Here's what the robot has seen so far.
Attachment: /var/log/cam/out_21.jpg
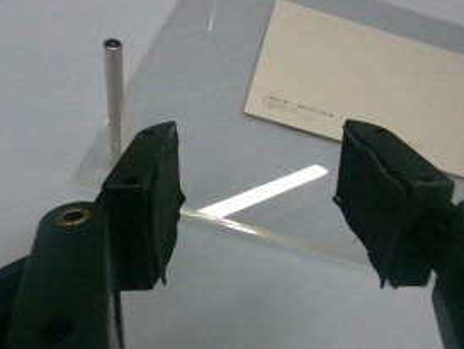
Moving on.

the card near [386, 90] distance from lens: 25cm
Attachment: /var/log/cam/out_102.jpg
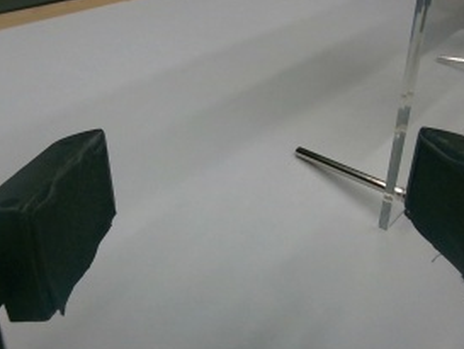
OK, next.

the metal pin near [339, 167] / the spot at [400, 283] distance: 7cm
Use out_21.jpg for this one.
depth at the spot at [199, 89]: 22cm
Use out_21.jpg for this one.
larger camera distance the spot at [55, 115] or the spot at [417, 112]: The spot at [417, 112]
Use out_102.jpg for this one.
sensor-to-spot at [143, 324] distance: 14cm
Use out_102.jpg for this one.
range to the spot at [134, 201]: 19cm
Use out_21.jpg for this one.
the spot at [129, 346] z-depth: 13cm
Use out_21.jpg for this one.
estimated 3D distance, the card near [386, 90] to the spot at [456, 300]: 21cm
